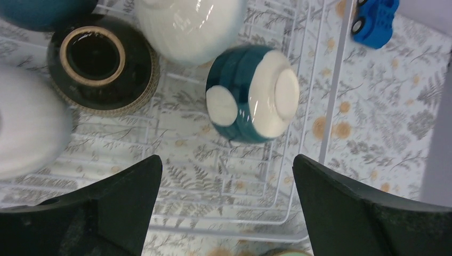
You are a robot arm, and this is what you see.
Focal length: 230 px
The Euclidean distance from the gripper fingertips to the white bowl at (190, 28) is 12.9 cm.
The dish rack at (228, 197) lies ahead of the gripper tips, along the gripper axis, by 6.2 cm.
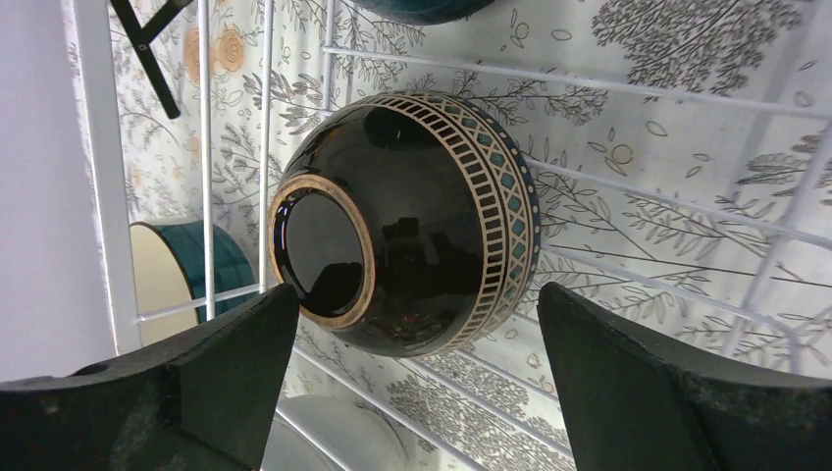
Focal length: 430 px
The Euclidean distance from the gripper fingertips to the rack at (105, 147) is 12.2 cm.
